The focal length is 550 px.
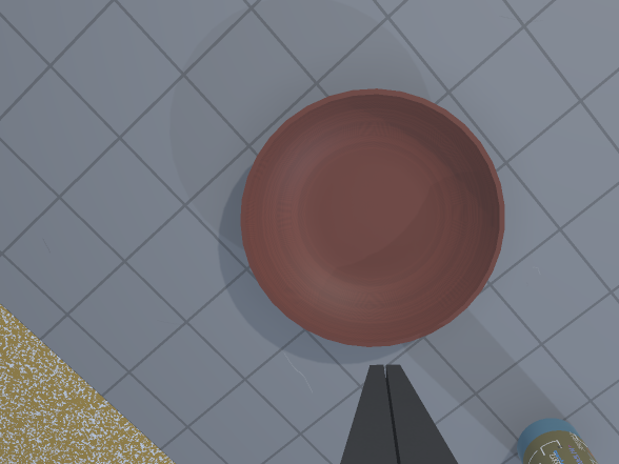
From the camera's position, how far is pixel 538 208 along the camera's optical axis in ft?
1.111

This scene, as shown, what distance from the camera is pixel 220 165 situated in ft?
1.149

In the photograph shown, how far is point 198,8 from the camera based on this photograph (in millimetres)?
329

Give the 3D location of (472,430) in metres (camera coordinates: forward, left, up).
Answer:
(0.379, -0.115, -0.140)

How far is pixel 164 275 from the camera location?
0.371 meters

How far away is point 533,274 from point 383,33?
17.9cm

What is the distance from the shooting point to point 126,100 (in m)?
0.346

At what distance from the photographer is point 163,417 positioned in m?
0.396

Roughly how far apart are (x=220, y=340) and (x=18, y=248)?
0.470 feet

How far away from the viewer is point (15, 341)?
1345 mm

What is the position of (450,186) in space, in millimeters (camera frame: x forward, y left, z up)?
(332, -86, 28)

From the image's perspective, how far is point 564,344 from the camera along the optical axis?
358mm

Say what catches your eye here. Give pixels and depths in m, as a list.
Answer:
- bowl (373, 218): 0.345 m
